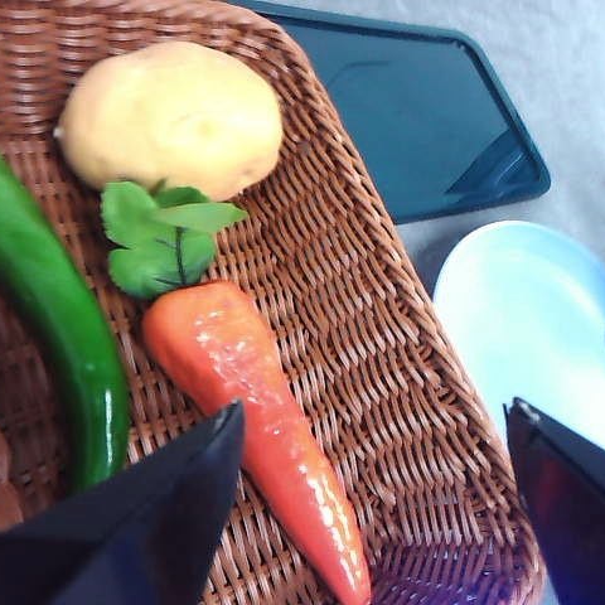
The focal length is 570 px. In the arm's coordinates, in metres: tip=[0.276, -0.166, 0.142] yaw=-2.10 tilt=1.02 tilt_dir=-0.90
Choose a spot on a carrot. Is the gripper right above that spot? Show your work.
Carrot: pixel (207, 333)
Spot straight below the gripper: (213, 524)
Offset right in the picture ≈ -0.025 m
Offset up in the picture ≈ 0.056 m
Picture right, in the arm's axes = (cos(yaw), sin(yaw)) = (cos(-2.10), sin(-2.10)) = (-0.505, -0.863)
Picture up, in the arm's axes = (-sin(yaw), cos(yaw)) = (0.863, -0.505)
Move = offset right × picture right + offset up × picture up = -0.025 × (-0.505, -0.863) + 0.056 × (0.863, -0.505) = (0.061, -0.007) m
Target = tip + move = (0.276, -0.166) + (0.061, -0.007) = (0.337, -0.173) m
Distance to move = √(0.061² + (-0.007)²) = 0.061 m
Lined up (within 0.02 m)? 0.061 ≥ 0.02, so no
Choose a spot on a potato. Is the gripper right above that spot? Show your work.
Potato: pixel (179, 112)
Spot straight below the gripper: (213, 524)
Offset right in the picture ≈ -0.054 m
Offset up in the picture ≈ 0.135 m
Picture right, in the arm's axes = (cos(yaw), sin(yaw)) = (cos(-2.10), sin(-2.10)) = (-0.505, -0.863)
Picture up, in the arm's axes = (-sin(yaw), cos(yaw)) = (0.863, -0.505)
Move = offset right × picture right + offset up × picture up = -0.054 × (-0.505, -0.863) + 0.135 × (0.863, -0.505) = (0.144, -0.022) m
Target = tip + move = (0.276, -0.166) + (0.144, -0.022) = (0.420, -0.188) m
Distance to move = √(0.144² + (-0.022)²) = 0.146 m
Lined up (within 0.02 m)? 0.146 ≥ 0.02, so no
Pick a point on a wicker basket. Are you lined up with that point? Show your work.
Wicker basket: pixel (381, 385)
Spot straight below the gripper: (213, 524)
Offset right in the picture ≈ 0.059 m
Offset up in the picture ≈ 0.060 m
Picture right, in the arm's axes = (cos(yaw), sin(yaw)) = (cos(-2.10), sin(-2.10)) = (-0.505, -0.863)
Picture up, in the arm's axes = (-sin(yaw), cos(yaw)) = (0.863, -0.505)
Move = offset right × picture right + offset up × picture up = 0.059 × (-0.505, -0.863) + 0.060 × (0.863, -0.505) = (0.022, -0.081) m
Target = tip + move = (0.276, -0.166) + (0.022, -0.081) = (0.298, -0.247) m
Distance to move = √(0.022² + (-0.081)²) = 0.084 m
Lined up (within 0.02 m)? 0.084 ≥ 0.02, so no
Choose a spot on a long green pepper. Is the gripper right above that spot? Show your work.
Long green pepper: pixel (10, 240)
Spot straight below the gripper: (213, 524)
Offset right in the picture ≈ -0.093 m
Offset up in the picture ≈ 0.076 m
Picture right, in the arm's axes = (cos(yaw), sin(yaw)) = (cos(-2.10), sin(-2.10)) = (-0.505, -0.863)
Picture up, in the arm's axes = (-sin(yaw), cos(yaw)) = (0.863, -0.505)
Move = offset right × picture right + offset up × picture up = -0.093 × (-0.505, -0.863) + 0.076 × (0.863, -0.505) = (0.113, 0.042) m
Target = tip + move = (0.276, -0.166) + (0.113, 0.042) = (0.389, -0.124) m
Distance to move = √(0.113² + 0.042²) = 0.121 m
Lined up (within 0.02 m)? 0.121 ≥ 0.02, so no
